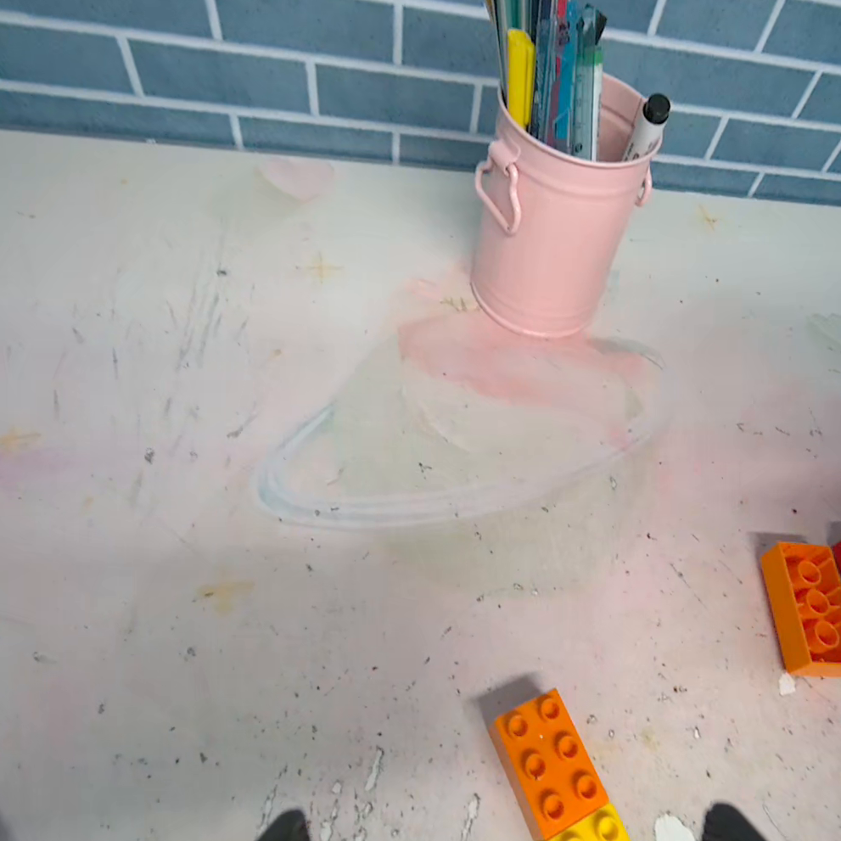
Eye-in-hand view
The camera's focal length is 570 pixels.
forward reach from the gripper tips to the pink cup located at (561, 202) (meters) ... 0.282
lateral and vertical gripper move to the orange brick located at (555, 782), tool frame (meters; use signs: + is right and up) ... (0.021, -0.123)
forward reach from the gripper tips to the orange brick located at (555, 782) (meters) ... 0.100
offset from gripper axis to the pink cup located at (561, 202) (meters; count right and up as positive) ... (0.030, 0.078)
